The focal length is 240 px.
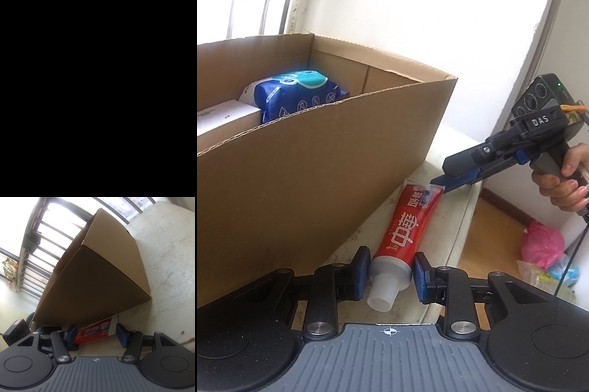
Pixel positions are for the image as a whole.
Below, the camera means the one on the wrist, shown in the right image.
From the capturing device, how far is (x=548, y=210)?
1.197m

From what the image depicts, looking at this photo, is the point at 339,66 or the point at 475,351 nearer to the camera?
the point at 475,351

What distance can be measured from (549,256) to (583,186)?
943 millimetres

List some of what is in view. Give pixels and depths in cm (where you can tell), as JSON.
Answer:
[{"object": "white table", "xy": [456, 220], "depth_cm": 27.6}, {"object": "pink bag", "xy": [542, 247], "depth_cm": 100.8}, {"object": "blue wipes pack", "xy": [296, 93]}, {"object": "red toothpaste tube", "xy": [407, 227]}, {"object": "white carton", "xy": [215, 122]}, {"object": "cardboard box", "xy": [261, 188]}]

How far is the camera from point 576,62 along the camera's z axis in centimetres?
76.6

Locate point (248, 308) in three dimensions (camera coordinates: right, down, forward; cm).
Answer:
(-4.5, 3.5, 6.0)

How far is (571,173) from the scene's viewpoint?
218mm

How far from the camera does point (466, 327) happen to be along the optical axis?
6.0cm

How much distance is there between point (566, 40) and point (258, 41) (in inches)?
47.89

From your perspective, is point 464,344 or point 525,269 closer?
point 464,344

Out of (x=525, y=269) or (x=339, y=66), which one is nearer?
(x=339, y=66)

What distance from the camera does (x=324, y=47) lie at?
30.5 cm

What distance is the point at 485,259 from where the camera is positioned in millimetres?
1059

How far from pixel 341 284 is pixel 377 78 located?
0.265 metres

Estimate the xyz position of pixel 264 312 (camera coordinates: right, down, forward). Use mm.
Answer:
(-39, 35, 60)

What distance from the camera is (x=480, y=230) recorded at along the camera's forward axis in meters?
1.196

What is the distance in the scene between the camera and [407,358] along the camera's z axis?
48mm

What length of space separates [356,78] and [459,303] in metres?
0.308
